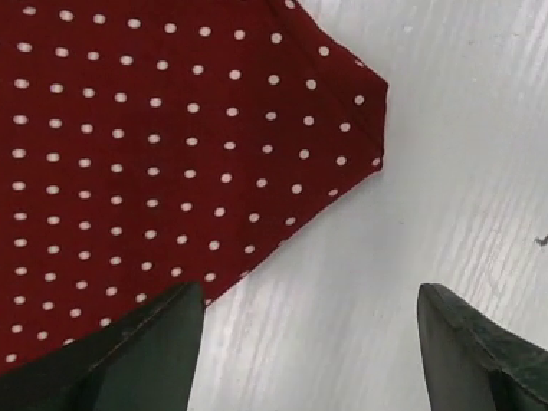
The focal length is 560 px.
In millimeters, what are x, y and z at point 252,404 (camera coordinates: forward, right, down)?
(224, -9, 80)

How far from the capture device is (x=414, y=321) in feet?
0.69

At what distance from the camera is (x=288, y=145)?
0.20 metres

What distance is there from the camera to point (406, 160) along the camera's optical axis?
0.658ft

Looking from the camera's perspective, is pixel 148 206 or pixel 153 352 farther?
pixel 148 206

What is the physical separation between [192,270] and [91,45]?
0.281 feet

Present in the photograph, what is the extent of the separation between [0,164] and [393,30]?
14.7 cm

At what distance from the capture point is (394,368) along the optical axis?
21.4 centimetres

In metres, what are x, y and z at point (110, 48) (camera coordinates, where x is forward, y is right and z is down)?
(0.199, -0.055, -0.053)

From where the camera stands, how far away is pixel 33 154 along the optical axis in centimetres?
20.8

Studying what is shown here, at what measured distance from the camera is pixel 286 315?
216 mm

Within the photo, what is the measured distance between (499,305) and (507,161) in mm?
54

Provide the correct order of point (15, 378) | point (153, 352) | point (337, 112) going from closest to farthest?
point (15, 378)
point (153, 352)
point (337, 112)

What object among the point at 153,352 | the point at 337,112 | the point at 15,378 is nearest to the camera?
the point at 15,378

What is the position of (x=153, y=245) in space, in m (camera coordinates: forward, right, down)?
(0.212, -0.044, 0.015)

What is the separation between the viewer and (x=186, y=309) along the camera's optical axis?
13.9 cm

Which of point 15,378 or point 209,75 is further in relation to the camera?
point 209,75

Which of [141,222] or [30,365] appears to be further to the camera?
[141,222]

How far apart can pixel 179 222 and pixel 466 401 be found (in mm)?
135

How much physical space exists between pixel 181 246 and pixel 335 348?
70 millimetres

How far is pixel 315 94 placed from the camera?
193 mm

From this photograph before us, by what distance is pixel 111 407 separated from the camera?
9.3 cm

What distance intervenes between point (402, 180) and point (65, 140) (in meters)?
0.12
